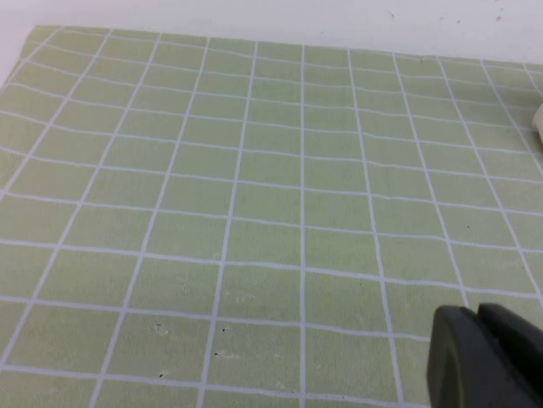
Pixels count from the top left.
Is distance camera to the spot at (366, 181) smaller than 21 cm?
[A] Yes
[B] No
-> [B]
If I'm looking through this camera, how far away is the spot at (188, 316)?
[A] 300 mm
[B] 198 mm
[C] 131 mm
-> [A]
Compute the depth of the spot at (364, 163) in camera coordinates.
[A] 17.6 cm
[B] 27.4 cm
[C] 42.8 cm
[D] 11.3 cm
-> [C]
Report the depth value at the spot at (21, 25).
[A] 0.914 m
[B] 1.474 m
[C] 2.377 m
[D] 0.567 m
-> [D]
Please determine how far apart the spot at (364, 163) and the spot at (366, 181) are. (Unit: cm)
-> 2.3 cm.
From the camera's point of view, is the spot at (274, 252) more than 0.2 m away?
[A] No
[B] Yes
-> [B]
